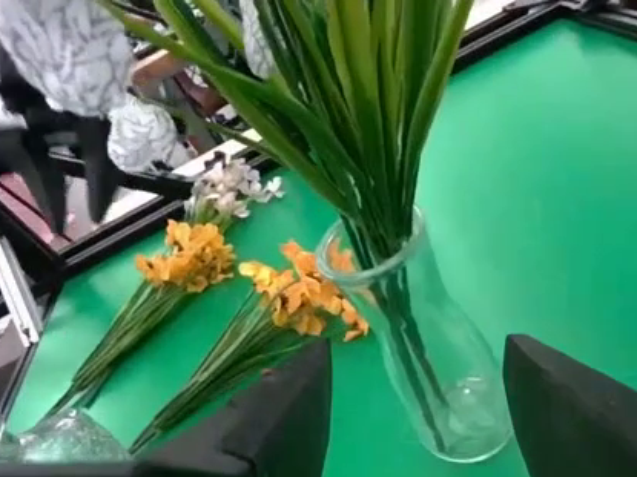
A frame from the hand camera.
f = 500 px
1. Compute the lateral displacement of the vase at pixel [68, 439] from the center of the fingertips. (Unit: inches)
left by 6.9
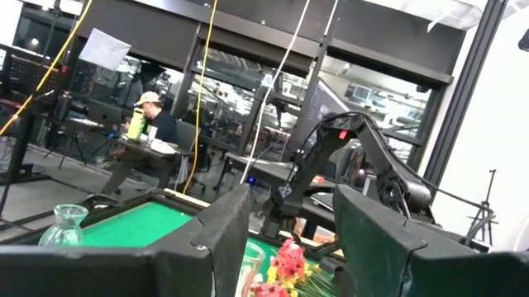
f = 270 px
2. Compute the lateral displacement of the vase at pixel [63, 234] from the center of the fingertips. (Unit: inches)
left by 10.7
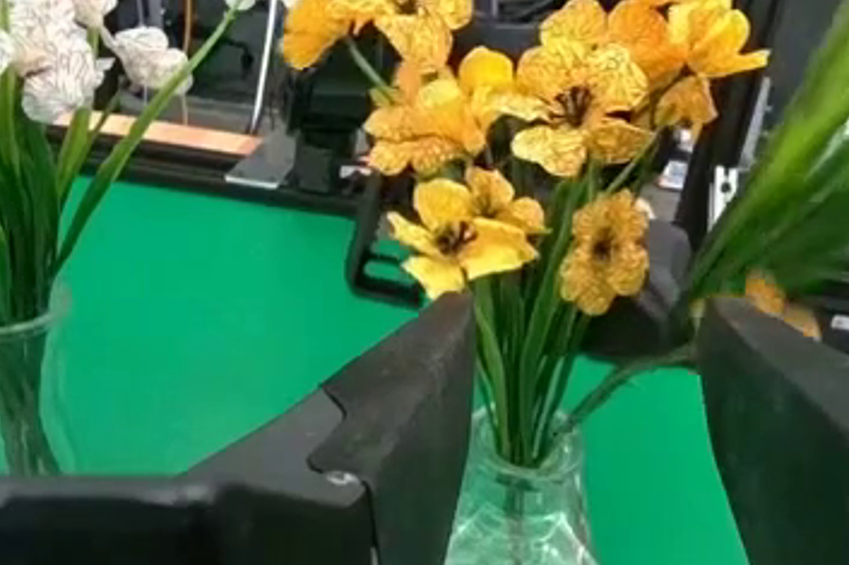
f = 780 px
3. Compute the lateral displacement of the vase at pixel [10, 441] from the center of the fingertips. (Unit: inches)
left by 8.3
